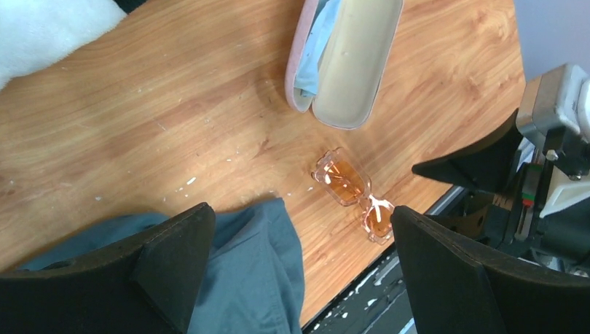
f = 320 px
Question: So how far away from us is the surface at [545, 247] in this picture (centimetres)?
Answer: Around 20.9 cm

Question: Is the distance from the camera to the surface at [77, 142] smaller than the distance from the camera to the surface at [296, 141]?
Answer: Yep

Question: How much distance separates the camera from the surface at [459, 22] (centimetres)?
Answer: Around 44.2 cm

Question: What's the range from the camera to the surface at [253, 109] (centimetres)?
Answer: Around 29.9 cm

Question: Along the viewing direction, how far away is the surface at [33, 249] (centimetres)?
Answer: Around 22.6 cm

